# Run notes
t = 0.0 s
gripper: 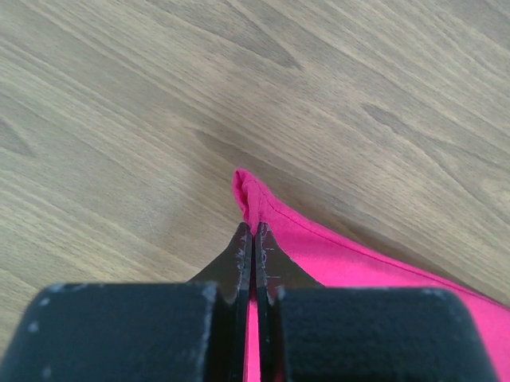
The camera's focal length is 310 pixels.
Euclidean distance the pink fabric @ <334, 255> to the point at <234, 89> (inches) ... 5.3
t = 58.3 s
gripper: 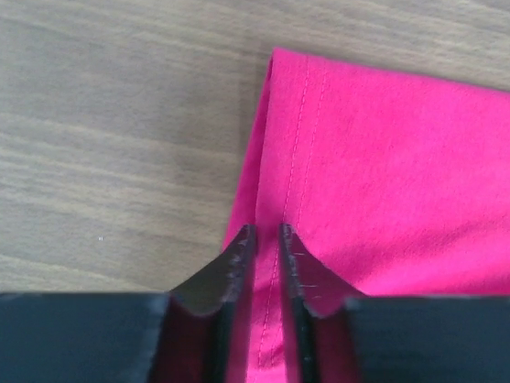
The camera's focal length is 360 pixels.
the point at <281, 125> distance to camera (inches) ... 5.8
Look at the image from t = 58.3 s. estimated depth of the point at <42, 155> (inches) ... 6.3
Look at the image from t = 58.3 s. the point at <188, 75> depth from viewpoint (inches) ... 5.8
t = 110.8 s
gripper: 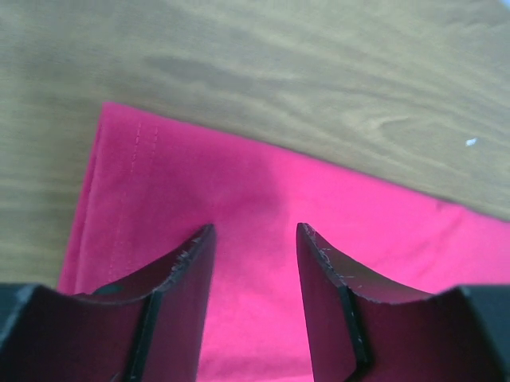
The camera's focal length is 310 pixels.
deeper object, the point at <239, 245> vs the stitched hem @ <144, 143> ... point at <239, 245>
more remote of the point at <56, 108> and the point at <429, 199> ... point at <429, 199>
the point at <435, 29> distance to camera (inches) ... 7.6
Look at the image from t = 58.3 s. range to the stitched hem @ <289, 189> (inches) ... 6.0
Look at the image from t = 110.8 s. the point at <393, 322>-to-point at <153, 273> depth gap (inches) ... 1.5
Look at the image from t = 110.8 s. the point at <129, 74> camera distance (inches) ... 5.1
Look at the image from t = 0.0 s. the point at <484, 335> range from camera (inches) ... 9.5
